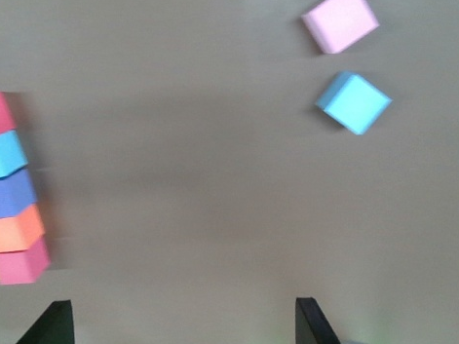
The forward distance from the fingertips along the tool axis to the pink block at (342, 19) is 32.7 centimeters.
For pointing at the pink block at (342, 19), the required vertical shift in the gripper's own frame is up.
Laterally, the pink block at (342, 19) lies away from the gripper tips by 17.9 centimeters to the right.
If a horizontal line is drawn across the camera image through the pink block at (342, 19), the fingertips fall below it.
